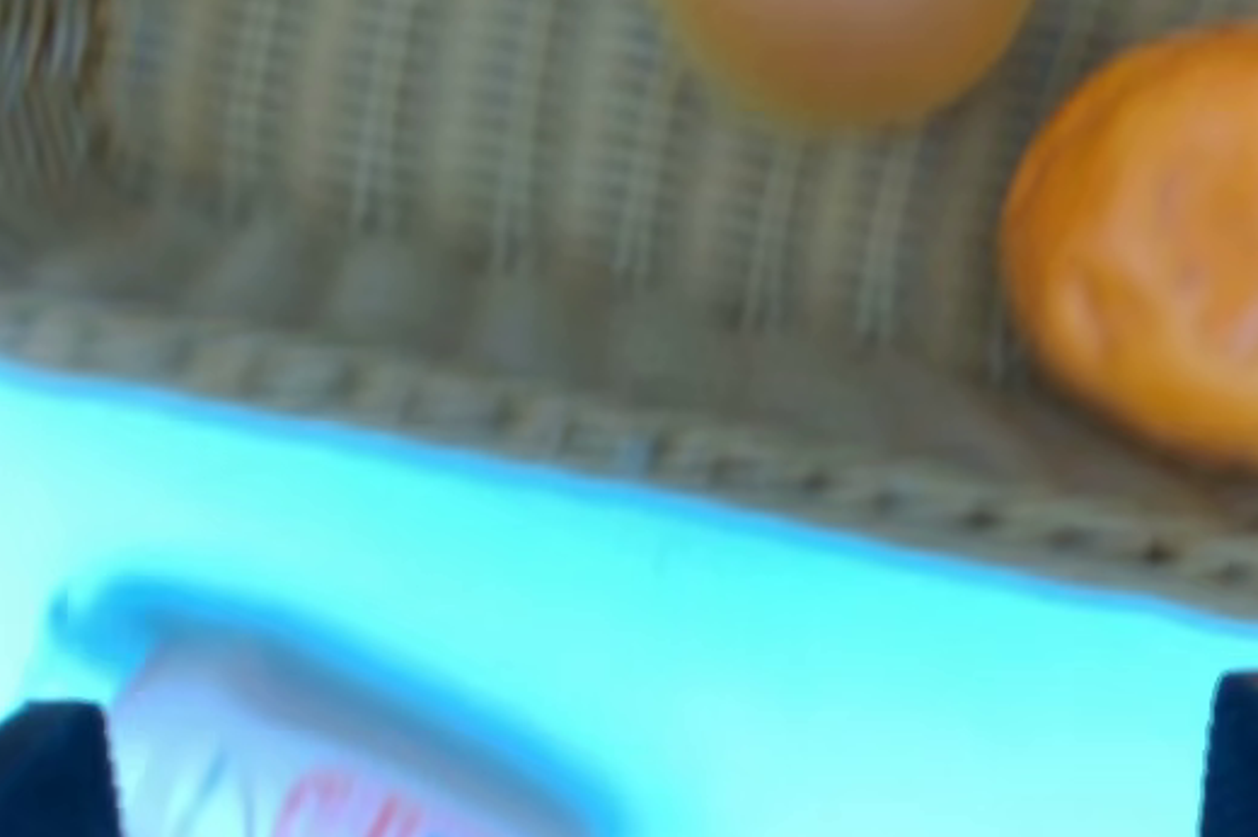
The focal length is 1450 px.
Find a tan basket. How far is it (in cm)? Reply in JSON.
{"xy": [296, 105], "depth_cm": 28.4}
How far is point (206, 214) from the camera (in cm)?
27.7
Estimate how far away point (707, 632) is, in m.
0.304
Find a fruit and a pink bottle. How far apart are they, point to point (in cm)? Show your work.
Fruit: pixel (1193, 223), depth ≈ 24.0 cm
Pink bottle: pixel (306, 823), depth ≈ 26.1 cm
Gap across the image ≈ 18.2 cm
Depth gap = 26.1 - 24.0 = 2.1 cm
Distance = sqrt(gap across the image^2 + depth gap^2) = sqrt(18.2^2 + 2.1^2) = 18.3 cm
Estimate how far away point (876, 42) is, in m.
0.242
